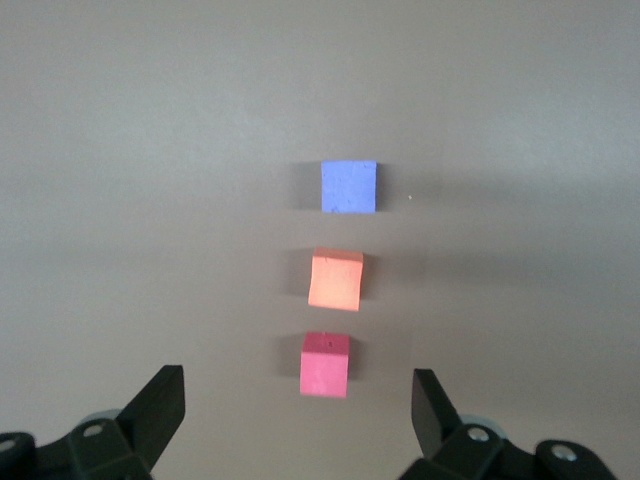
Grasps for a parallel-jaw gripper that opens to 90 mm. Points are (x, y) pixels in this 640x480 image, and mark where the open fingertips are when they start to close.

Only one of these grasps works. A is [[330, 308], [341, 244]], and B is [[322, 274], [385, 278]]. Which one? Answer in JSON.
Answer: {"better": "A", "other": "finger_hits_object"}

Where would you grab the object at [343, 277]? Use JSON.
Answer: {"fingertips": [[304, 273], [367, 280]]}

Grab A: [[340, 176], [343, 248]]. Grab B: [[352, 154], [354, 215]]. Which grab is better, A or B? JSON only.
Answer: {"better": "B", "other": "finger_hits_object"}

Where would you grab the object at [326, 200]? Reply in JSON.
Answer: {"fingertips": [[315, 185], [383, 185]]}

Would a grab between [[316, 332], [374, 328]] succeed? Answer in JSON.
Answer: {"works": false, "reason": "slips"}

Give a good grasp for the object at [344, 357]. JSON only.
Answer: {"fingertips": [[295, 361], [355, 364]]}

